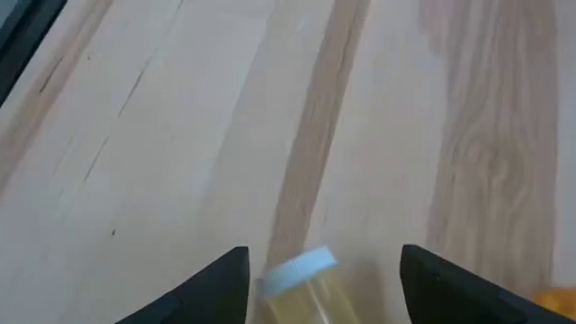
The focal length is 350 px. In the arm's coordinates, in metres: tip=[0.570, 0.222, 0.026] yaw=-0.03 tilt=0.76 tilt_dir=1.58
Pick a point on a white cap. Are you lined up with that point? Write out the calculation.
White cap: at (301, 268)
Going straight down, the gripper lands at: (319, 266)
Error right in the image ≈ -0.006 m
Error up in the image ≈ 0.000 m
Image right, in the arm's axes = (cos(yaw), sin(yaw)) = (cos(-0.03), sin(-0.03)) = (1.000, -0.030)
Image up, in the arm's axes = (-sin(yaw), cos(yaw)) = (0.030, 1.000)
Move = error right * image right + error up * image up = -0.006 * (1.000, -0.030) + 0.000 * (0.030, 1.000) = (-0.006, 0.000) m
Goal = tip + move = (0.570, 0.222) + (-0.006, 0.000) = (0.564, 0.222) m
Distance to move = sqrt((-0.006)^2 + 0.000^2) = 0.006 m
Lined up (within 0.02 m)? 0.006 < 0.02, so yes
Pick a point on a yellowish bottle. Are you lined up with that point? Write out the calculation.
Yellowish bottle: at (301, 289)
Going straight down, the gripper lands at: (319, 266)
Error right in the image ≈ -0.006 m
Error up in the image ≈ -0.007 m
Image right, in the arm's axes = (cos(yaw), sin(yaw)) = (cos(-0.03), sin(-0.03)) = (1.000, -0.030)
Image up, in the arm's axes = (-sin(yaw), cos(yaw)) = (0.030, 1.000)
Move = error right * image right + error up * image up = -0.006 * (1.000, -0.030) + (-0.007) * (0.030, 1.000) = (-0.006, -0.007) m
Goal = tip + move = (0.570, 0.222) + (-0.006, -0.007) = (0.564, 0.215) m
Distance to move = sqrt((-0.006)^2 + (-0.007)^2) = 0.009 m
Lined up (within 0.02 m)? 0.009 < 0.02, so yes
